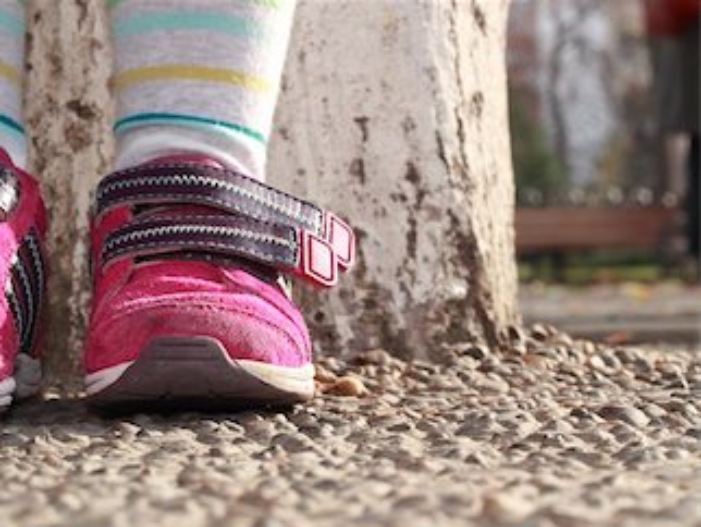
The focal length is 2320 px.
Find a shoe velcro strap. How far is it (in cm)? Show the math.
Position in the image: (223, 221)
Endpoints: (96, 197), (353, 247)
Size in the image = sqrt((353 - 96)^2 + (247 - 197)^2) = 262 px
True size ≈ 7.6 cm
Depth = focal length * true size / size in the image = 2320 * 7.6 / 262 = 67.3 cm
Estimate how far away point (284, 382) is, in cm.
65.7
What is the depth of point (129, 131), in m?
0.706
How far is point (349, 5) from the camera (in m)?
0.791
